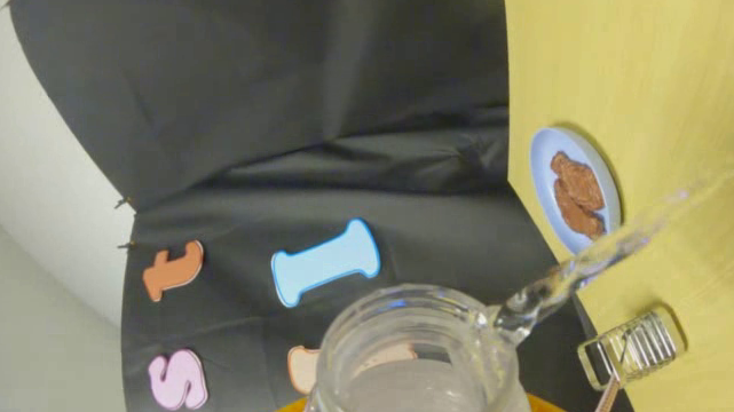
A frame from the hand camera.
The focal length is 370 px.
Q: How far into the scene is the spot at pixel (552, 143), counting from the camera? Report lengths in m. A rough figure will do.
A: 0.47
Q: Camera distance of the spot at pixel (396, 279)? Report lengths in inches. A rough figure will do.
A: 32
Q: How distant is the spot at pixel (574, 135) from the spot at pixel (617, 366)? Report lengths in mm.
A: 308
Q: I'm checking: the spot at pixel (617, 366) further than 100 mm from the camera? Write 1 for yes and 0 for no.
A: 1
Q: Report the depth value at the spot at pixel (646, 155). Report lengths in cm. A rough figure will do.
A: 28
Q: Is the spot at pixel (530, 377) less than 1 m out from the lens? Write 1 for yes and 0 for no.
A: 1
